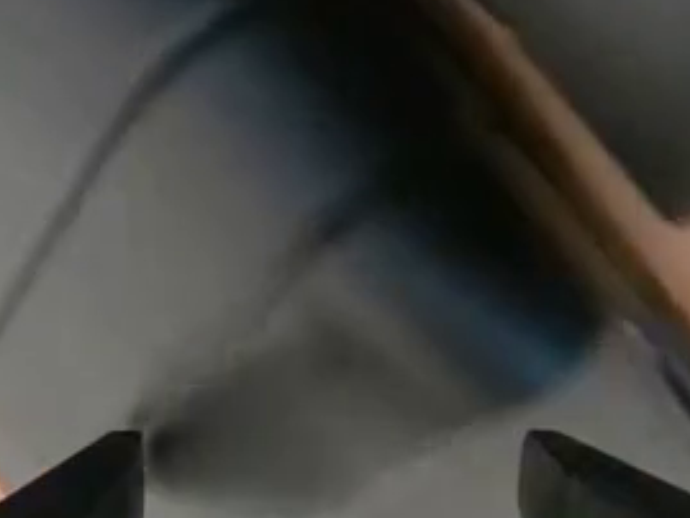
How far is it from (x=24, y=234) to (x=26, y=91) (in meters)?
0.020

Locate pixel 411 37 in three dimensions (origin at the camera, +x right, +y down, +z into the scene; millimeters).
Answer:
(8, -28, 111)

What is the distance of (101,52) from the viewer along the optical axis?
10.3cm

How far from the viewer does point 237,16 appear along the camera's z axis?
100 mm

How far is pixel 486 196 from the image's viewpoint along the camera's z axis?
0.102 meters

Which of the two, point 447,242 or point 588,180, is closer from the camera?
point 447,242

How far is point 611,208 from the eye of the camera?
0.137 meters

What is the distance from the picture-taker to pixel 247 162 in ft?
0.325

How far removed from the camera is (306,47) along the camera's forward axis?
0.331 ft

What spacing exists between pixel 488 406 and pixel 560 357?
0.033 ft

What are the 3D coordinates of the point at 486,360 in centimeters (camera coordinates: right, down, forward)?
(1.5, 1.1, 9.4)

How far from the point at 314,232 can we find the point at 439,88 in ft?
0.089

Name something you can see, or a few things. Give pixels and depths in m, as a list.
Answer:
- black slide (252, 237): 0.099 m

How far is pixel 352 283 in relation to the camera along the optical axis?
0.314 feet

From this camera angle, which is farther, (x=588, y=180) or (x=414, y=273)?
(x=588, y=180)

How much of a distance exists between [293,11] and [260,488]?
0.059 metres

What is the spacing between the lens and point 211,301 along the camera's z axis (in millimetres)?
103
